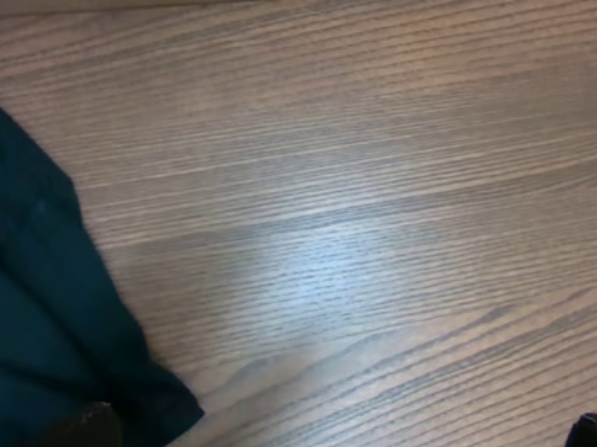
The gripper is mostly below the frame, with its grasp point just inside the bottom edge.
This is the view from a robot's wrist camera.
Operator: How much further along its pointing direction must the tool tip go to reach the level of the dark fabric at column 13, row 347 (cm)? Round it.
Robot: About 16 cm along the axis.
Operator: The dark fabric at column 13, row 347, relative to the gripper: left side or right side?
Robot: That's left.
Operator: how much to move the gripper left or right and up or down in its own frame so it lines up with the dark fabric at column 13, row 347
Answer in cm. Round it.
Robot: Move 20 cm left and 10 cm down.
